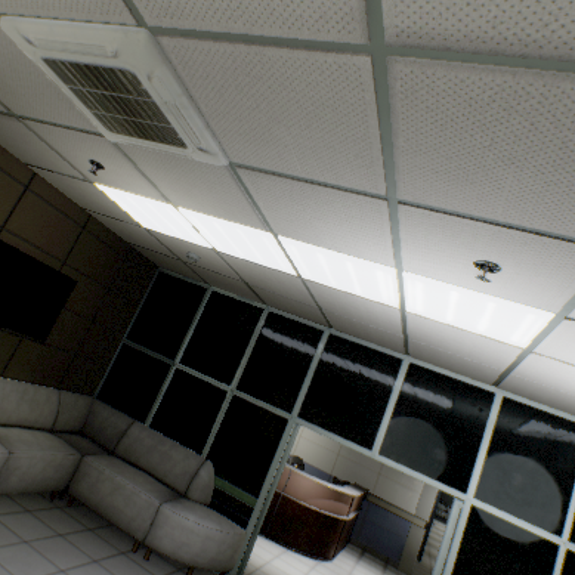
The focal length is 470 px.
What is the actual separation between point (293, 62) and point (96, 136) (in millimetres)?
2039

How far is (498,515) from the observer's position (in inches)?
212

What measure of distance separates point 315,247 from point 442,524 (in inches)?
1034

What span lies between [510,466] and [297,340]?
2.82 metres

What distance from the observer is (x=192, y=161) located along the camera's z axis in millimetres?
3006

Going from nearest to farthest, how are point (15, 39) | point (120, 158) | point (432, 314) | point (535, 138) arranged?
point (535, 138) < point (15, 39) < point (120, 158) < point (432, 314)

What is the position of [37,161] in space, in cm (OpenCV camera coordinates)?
(-250, -126, 448)

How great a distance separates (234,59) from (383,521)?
442 inches

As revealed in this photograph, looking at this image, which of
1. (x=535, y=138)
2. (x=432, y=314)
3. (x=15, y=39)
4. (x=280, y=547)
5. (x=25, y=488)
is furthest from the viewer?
(x=280, y=547)

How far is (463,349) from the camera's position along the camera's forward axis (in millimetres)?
4743

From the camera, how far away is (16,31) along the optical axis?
7.28ft

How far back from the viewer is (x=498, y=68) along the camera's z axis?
147cm

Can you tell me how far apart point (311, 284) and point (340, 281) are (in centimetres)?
55

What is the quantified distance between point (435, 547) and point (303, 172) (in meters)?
17.0

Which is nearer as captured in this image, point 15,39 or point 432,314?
point 15,39

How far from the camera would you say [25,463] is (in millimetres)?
4927

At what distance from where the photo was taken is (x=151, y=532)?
529cm

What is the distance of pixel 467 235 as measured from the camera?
2.54 m

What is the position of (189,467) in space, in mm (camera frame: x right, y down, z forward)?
(-1275, 2297, 6104)

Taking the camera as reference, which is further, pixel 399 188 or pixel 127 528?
pixel 127 528

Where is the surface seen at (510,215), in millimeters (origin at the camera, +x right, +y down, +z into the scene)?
(995, -333, 2204)

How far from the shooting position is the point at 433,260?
9.90 feet

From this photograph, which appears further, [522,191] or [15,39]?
[15,39]
